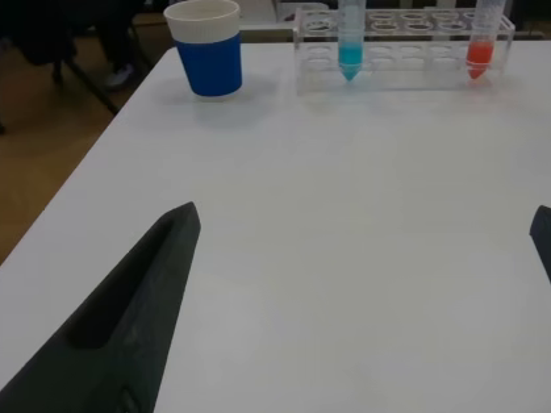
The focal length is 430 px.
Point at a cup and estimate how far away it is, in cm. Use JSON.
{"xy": [217, 54], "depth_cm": 43.9}
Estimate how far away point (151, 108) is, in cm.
46.7
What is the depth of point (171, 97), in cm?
48.5
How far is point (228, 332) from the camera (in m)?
0.26
